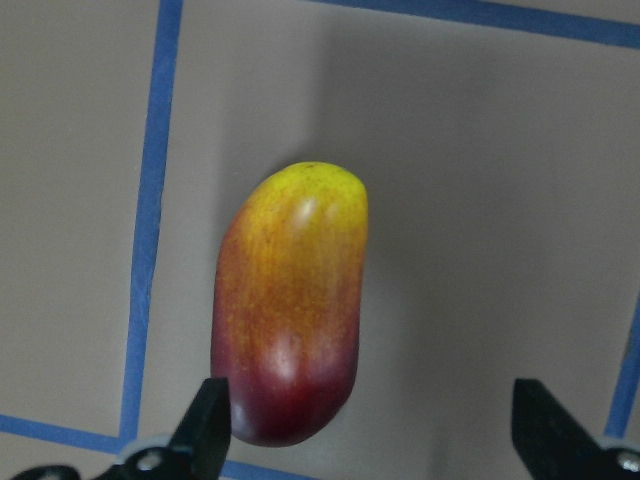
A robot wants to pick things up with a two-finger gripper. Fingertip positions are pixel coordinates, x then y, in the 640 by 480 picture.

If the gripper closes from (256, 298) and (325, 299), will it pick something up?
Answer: No

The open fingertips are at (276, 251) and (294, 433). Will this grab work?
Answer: No

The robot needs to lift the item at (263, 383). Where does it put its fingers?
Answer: [[197, 287], [384, 301]]

